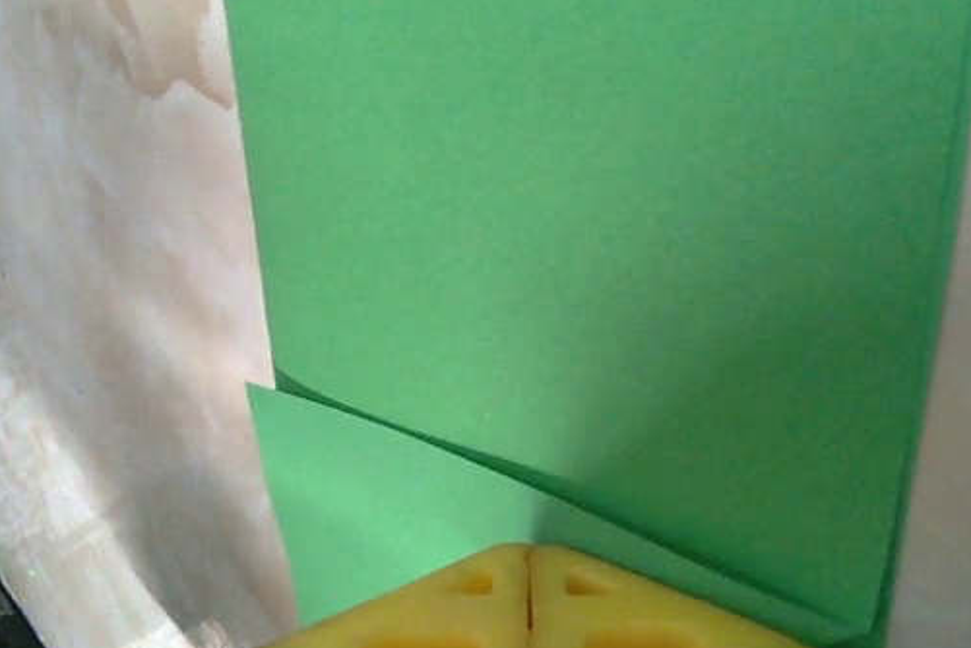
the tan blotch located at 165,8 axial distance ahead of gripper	3 inches
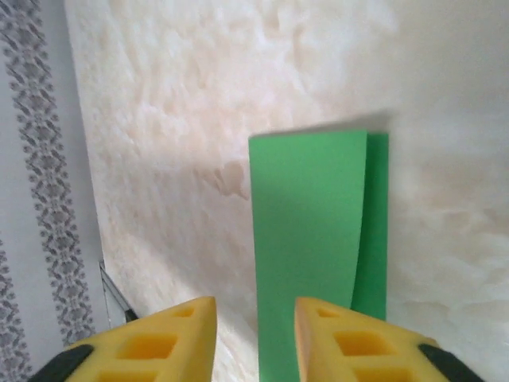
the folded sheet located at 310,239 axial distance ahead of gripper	3 inches
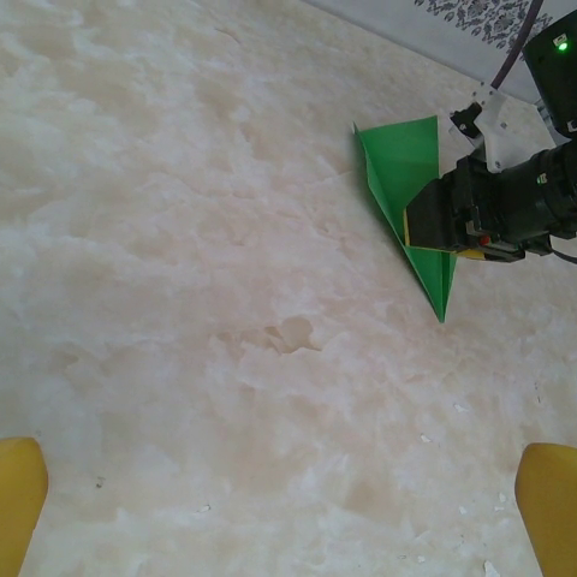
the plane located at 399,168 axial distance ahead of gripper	14 inches
